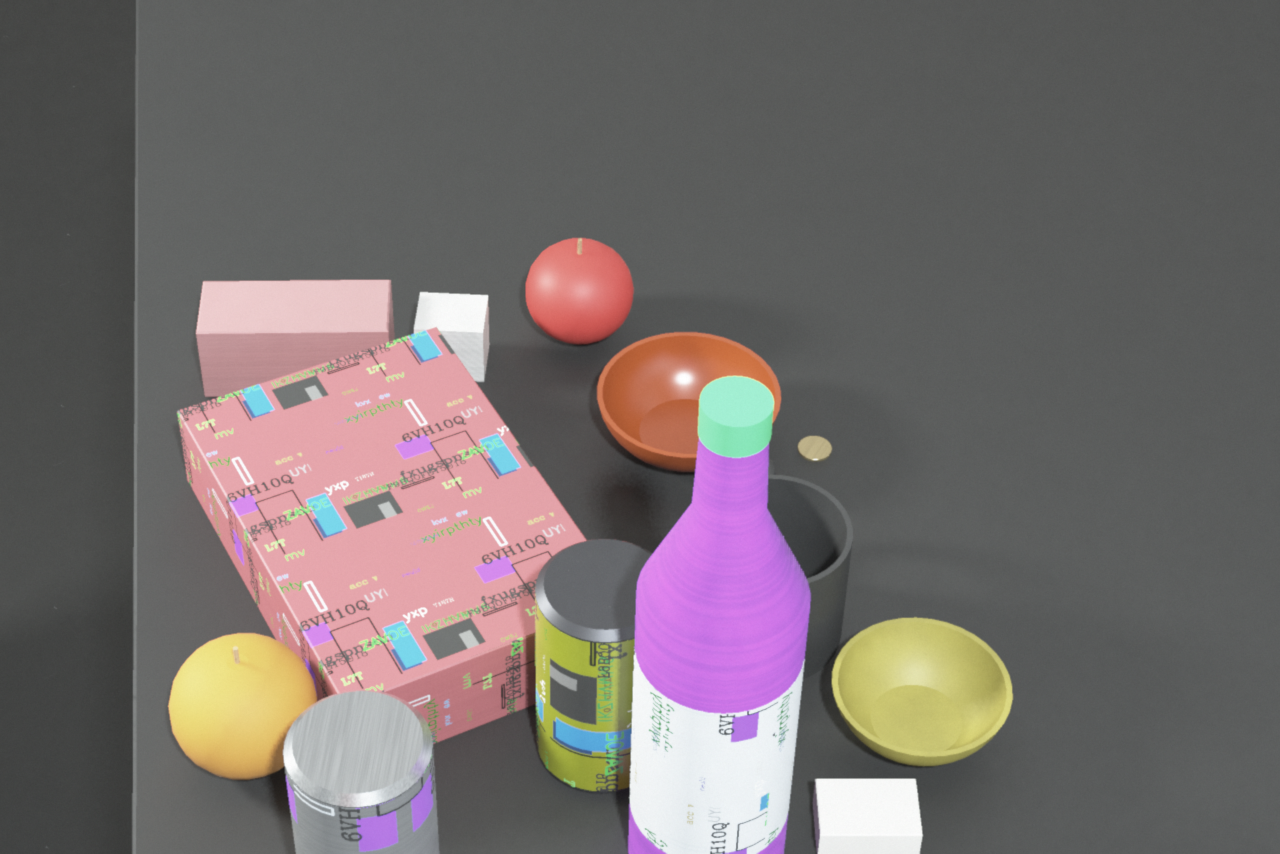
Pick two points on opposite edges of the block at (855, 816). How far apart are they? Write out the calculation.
Real span: about 5.1 cm
Opposite edges: (814, 816), (919, 816)
Span in pixels = 919 - 814 = 105 px
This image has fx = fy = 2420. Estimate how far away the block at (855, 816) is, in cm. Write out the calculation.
Distance = focal length * real span / span in pixels = 2420 * 5.1 / 105 = 117.5 cm
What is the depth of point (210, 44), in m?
1.660
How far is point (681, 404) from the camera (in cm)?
140.5
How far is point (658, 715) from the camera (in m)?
1.070
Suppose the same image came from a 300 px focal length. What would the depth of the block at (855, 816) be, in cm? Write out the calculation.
Distance = focal length * real span / span in pixels = 300 * 5.1 / 105 = 14.6 cm
